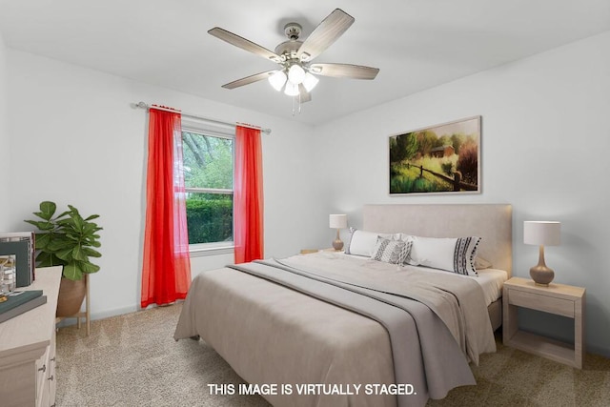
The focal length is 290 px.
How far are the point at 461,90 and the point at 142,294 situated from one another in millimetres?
4373

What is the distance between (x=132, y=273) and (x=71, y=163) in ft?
4.42

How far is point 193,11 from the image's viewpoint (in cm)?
216

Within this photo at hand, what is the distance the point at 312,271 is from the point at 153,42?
8.23 ft

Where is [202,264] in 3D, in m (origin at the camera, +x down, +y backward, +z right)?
(0.84, -3.93, -1.40)

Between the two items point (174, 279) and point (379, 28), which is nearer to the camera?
point (379, 28)

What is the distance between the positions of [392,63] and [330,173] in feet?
7.33

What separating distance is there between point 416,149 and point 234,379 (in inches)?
126

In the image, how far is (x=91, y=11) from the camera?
2.18 m

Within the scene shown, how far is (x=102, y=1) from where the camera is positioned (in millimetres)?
2064

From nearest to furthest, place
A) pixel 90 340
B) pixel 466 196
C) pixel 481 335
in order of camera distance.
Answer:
pixel 481 335 → pixel 90 340 → pixel 466 196

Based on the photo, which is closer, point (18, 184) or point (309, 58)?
point (309, 58)

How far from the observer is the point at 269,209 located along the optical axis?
4.56 metres

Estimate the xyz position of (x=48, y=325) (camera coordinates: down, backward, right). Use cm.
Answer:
(47, -111, -99)

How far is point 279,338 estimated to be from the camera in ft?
5.28

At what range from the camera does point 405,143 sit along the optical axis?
3809 mm

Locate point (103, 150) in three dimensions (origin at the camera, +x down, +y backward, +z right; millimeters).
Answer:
(-589, -3160, -2223)

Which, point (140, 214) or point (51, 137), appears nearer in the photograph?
point (51, 137)

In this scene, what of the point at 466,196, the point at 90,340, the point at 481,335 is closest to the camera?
the point at 481,335

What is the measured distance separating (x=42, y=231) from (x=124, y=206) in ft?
2.40

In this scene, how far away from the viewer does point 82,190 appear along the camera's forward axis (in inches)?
119

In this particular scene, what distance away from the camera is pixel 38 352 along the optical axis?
0.97 meters

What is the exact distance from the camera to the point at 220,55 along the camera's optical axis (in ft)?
9.11
